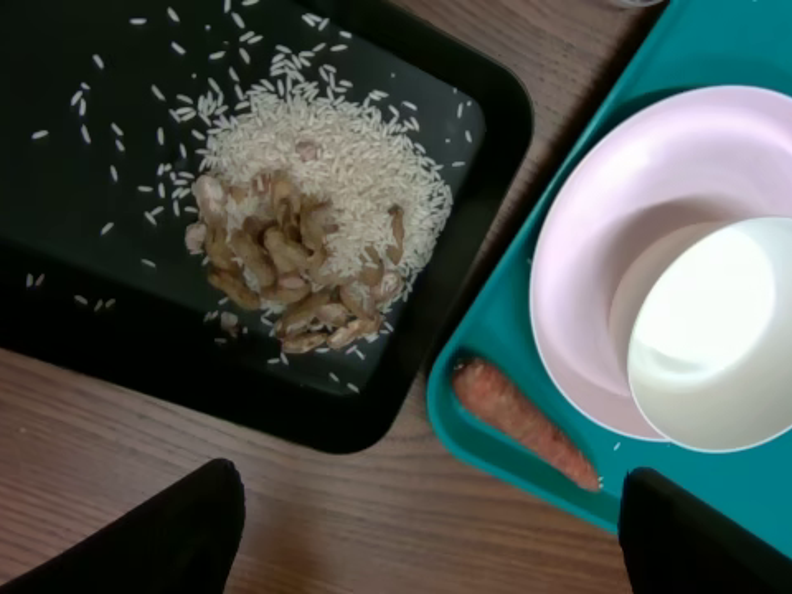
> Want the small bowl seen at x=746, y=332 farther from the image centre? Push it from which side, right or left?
left
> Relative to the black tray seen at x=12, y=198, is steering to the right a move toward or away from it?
away from
